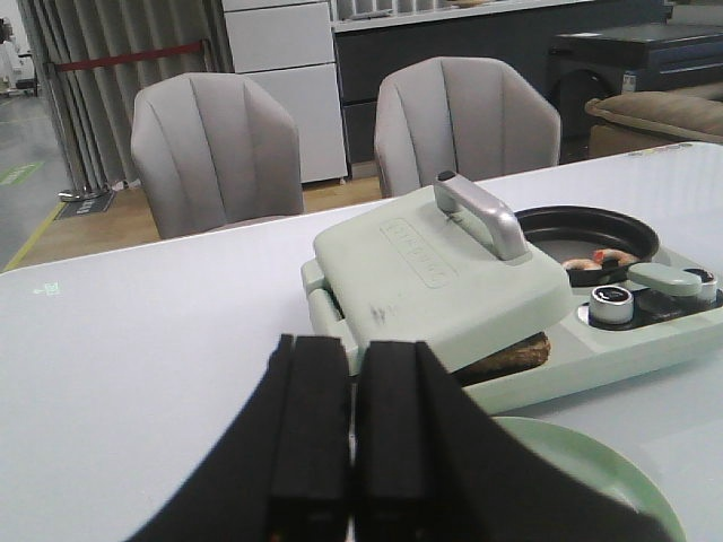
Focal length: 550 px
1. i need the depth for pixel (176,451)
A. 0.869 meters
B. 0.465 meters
B
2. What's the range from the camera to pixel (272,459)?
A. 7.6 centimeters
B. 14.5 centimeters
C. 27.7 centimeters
A
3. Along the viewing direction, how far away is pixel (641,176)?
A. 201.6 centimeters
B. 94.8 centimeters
B
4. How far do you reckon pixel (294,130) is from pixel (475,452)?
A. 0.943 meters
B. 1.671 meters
B
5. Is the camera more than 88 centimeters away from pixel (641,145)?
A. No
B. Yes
B
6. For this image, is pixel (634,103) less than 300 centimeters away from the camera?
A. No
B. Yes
B
